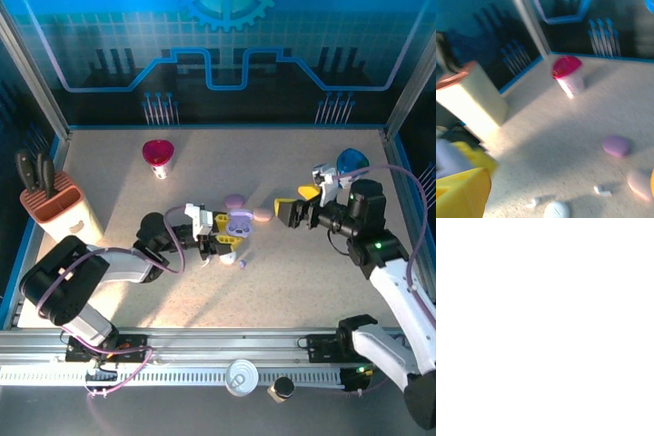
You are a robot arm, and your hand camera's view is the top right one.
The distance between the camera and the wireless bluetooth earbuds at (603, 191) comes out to 13.4 in.
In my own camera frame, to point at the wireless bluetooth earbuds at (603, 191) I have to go down.
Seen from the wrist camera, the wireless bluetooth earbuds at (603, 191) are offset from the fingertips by 2.6 in to the right.
